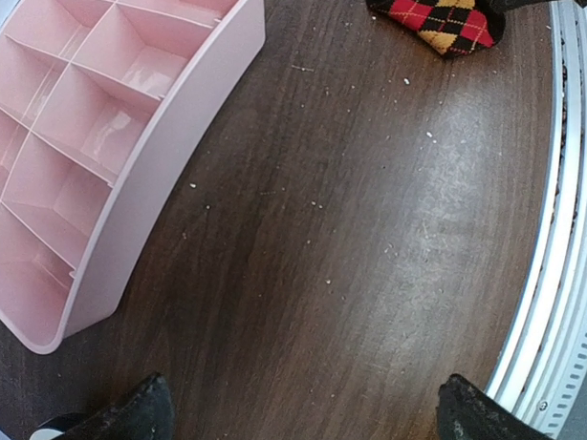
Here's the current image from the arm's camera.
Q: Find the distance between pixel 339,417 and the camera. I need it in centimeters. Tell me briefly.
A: It's about 22.1 cm away.
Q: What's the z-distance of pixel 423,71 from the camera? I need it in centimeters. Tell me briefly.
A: 24.5 cm, roughly.
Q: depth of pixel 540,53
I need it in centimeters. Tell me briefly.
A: 24.5 cm from the camera.
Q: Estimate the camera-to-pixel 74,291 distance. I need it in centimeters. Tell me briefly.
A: I'd say 15.2 cm.
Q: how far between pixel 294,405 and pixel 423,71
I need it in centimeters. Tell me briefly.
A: About 29.8 cm, straight-line.
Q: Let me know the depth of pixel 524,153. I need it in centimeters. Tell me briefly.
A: It's about 23.6 cm away.
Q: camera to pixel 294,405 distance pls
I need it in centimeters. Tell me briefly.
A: Around 22.4 cm.
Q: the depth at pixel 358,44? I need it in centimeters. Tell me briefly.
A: 24.9 cm or so.
